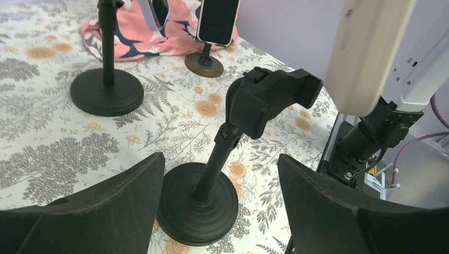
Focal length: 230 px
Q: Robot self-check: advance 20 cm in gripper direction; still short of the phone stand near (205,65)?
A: yes
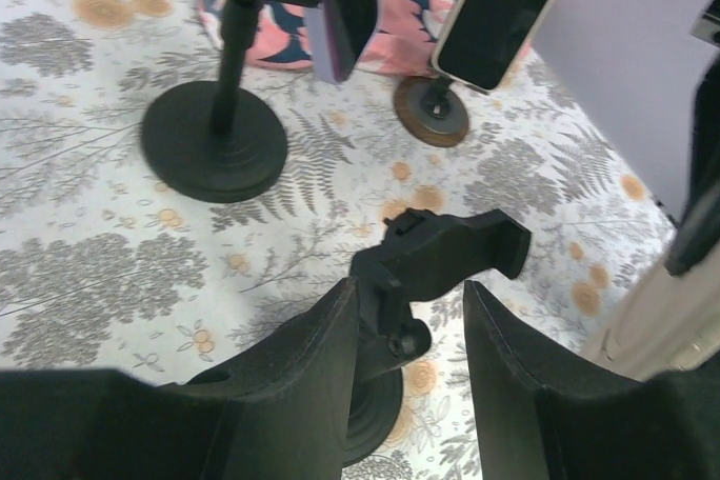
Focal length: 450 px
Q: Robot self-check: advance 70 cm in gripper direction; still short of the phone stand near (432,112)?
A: no
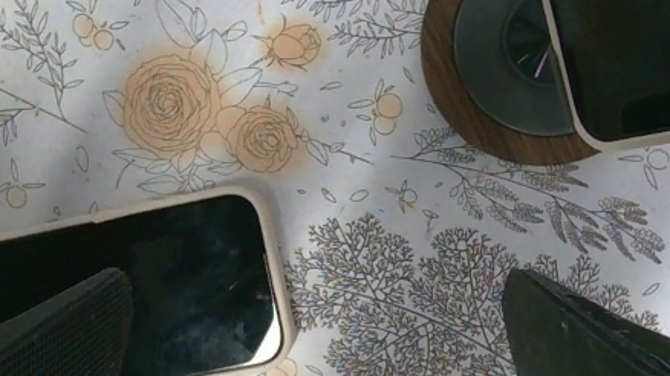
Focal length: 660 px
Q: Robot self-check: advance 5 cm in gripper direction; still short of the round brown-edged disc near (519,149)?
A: yes
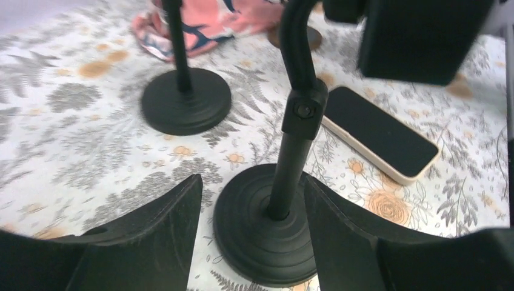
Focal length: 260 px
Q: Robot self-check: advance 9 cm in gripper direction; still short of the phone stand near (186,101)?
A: yes
